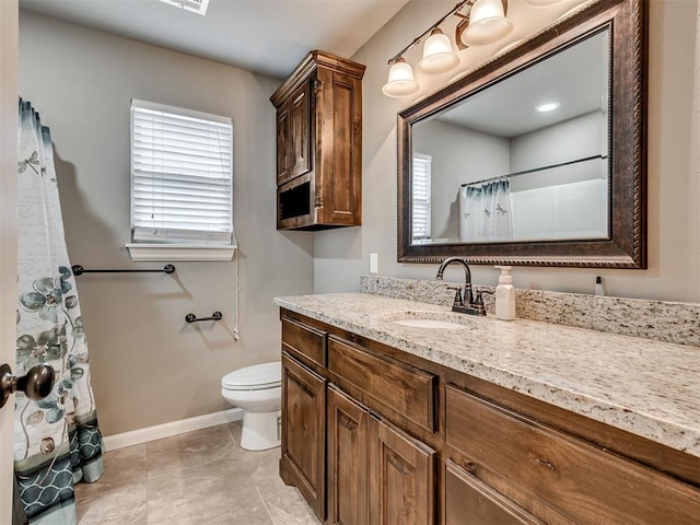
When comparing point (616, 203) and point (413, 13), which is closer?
point (616, 203)

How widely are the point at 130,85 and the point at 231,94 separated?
0.62m

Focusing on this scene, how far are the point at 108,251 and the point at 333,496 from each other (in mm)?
1892

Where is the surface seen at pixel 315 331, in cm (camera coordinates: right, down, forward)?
(-14, 29, 147)

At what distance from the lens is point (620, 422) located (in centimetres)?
53

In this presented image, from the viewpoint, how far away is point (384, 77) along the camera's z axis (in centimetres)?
204

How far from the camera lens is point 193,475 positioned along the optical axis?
1912 mm

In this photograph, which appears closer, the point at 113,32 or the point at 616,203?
the point at 616,203

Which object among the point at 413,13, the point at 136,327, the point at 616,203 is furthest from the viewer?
the point at 136,327

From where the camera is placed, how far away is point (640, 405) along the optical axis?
53cm

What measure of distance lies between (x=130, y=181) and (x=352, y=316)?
1792 millimetres

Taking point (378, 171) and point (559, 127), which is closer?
point (559, 127)

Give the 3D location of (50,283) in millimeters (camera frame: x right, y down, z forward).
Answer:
(-1421, 101, 1669)

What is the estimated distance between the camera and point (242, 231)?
2.56m

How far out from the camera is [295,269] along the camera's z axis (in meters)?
2.78

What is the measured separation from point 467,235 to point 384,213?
2.02ft

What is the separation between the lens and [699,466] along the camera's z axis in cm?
47

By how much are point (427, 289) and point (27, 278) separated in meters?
1.83

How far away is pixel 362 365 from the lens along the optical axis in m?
1.17

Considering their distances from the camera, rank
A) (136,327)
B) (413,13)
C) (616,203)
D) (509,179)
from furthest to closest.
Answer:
(136,327) → (413,13) → (509,179) → (616,203)

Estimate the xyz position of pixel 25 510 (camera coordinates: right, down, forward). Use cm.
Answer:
(-137, 105, 148)

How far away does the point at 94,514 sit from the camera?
1619 mm

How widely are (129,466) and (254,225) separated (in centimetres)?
165
